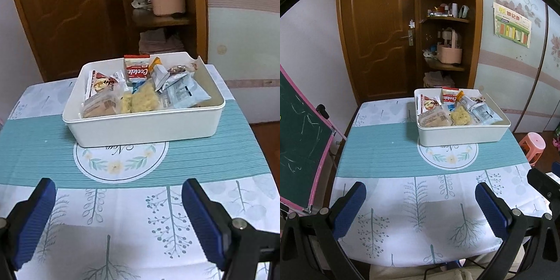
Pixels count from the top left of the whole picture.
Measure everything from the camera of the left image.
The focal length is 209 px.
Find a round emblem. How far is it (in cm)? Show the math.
Position in the image: (121, 160)
Endpoints: (76, 164), (161, 163)
Size in the image = sqrt((161 - 76)**2 + (164 - 163)**2) = 85 px
True size ~ 17.3 cm
Depth = focal length * true size / size in the image = 209 * 17.3 / 85 = 42.5 cm
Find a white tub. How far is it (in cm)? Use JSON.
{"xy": [145, 126], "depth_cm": 38.9}
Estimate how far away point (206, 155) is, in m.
0.38
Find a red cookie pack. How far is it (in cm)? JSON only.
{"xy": [136, 69], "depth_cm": 55.0}
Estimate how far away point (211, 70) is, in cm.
59.8
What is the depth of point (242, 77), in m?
1.03
